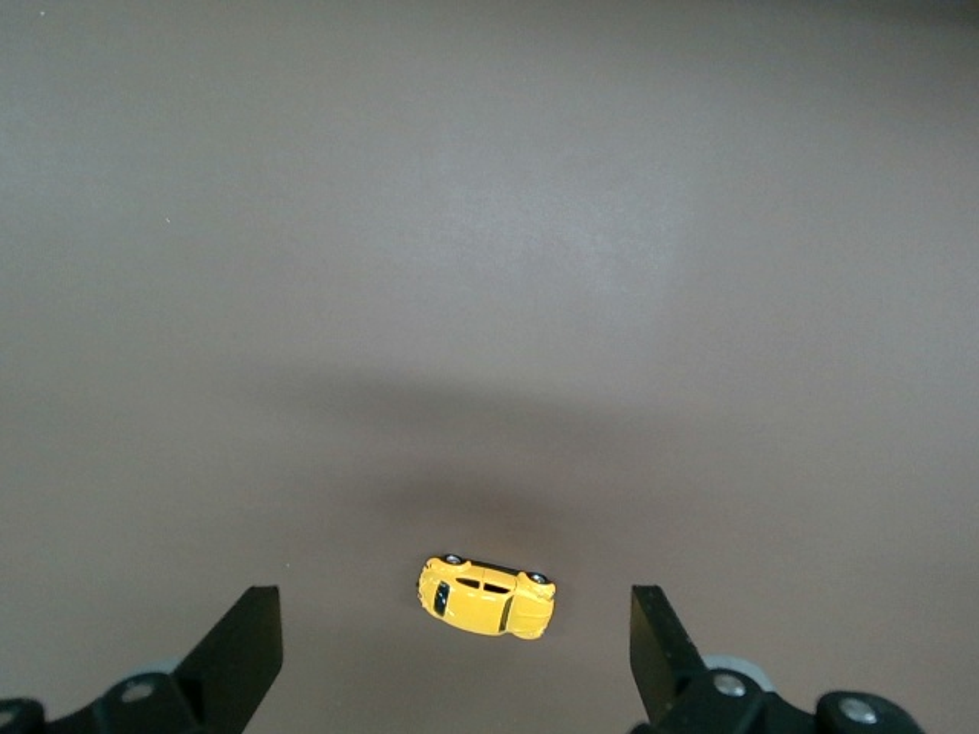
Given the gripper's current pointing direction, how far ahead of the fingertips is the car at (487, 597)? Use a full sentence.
The remaining forward travel before the fingers are even with the car at (487, 597) is 262 mm.
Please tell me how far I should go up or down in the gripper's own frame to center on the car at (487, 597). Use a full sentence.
The TCP, moving up or down in the end effector's frame to center on the car at (487, 597), needs to go 126 mm down.
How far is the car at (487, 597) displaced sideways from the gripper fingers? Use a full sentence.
Taken left-right from the claw, the car at (487, 597) is located 5 mm right.
